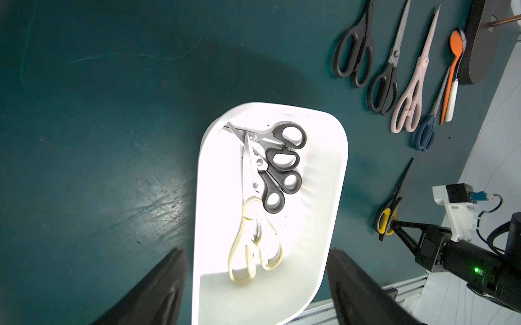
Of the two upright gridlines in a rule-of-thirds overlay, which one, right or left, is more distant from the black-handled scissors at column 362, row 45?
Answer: left
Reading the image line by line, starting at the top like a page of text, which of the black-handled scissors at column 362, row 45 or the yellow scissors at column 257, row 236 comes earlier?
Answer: the black-handled scissors
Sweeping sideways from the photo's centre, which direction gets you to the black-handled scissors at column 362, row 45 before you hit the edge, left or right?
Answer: right
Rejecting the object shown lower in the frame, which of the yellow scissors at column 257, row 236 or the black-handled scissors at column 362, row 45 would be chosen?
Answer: the black-handled scissors
